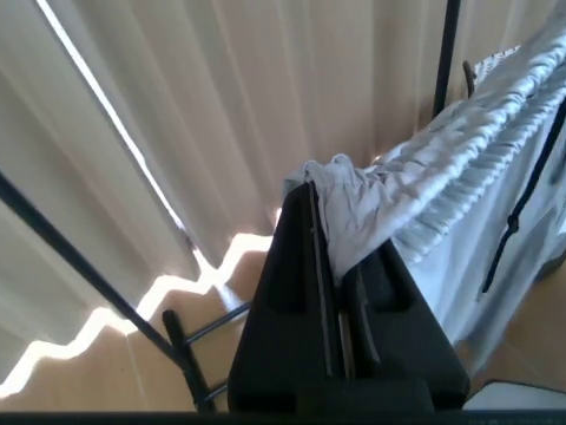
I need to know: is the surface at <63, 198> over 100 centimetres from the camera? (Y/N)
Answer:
N.
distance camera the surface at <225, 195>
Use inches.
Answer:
The surface at <225, 195> sits about 40.1 inches away.
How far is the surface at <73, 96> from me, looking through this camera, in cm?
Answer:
I'd estimate 70.6 centimetres.
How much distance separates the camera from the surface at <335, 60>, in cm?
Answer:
It's roughly 92.8 centimetres from the lens.
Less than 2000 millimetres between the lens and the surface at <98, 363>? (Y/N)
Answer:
Y.
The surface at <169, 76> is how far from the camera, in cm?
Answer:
I'd say 76.5 centimetres.
